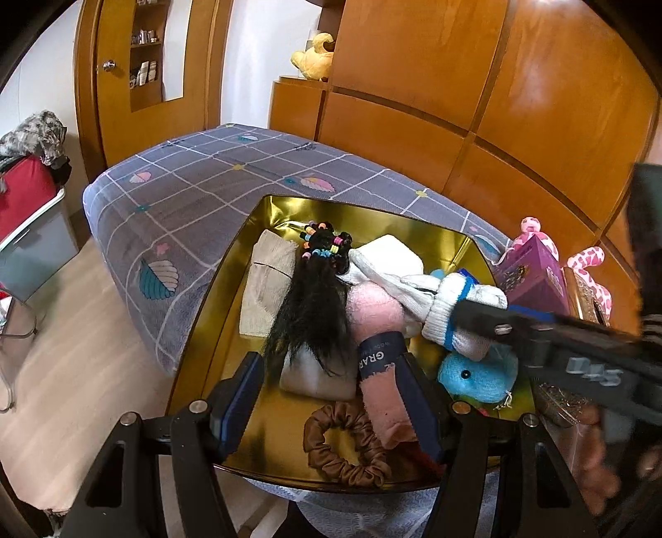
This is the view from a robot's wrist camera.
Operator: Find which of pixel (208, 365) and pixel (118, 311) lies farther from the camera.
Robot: Pixel (118, 311)
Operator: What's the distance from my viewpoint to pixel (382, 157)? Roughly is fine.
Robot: 57 cm
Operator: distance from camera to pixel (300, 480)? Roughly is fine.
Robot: 14 cm
